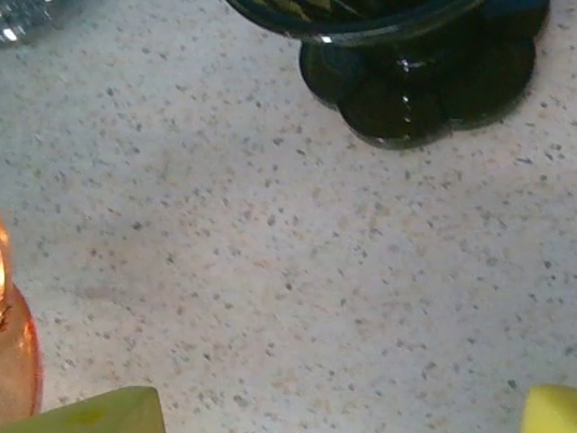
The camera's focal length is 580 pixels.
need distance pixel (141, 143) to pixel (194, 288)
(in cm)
7.6 centimeters
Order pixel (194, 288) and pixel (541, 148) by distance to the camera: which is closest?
pixel (541, 148)
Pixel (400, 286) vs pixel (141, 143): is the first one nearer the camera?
yes
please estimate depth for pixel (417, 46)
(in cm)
20.7 centimeters
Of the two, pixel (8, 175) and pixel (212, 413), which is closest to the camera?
pixel (212, 413)
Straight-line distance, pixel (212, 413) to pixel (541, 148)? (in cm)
15.1 centimeters
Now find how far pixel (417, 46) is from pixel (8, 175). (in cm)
20.7 centimeters
